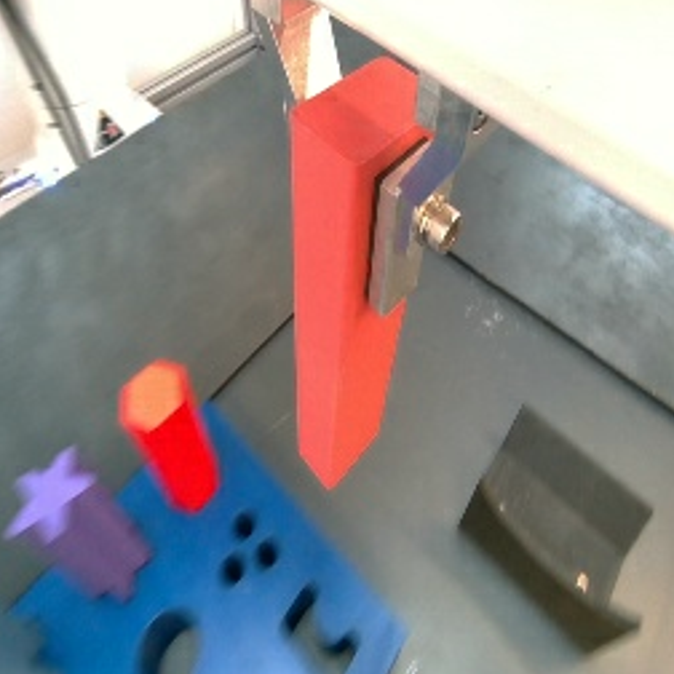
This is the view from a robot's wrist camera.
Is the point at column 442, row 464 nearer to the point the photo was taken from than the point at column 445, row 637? no
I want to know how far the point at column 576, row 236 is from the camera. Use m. approx. 0.477 m
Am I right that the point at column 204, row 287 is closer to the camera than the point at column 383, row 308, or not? no
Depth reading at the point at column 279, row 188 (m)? approx. 0.489 m
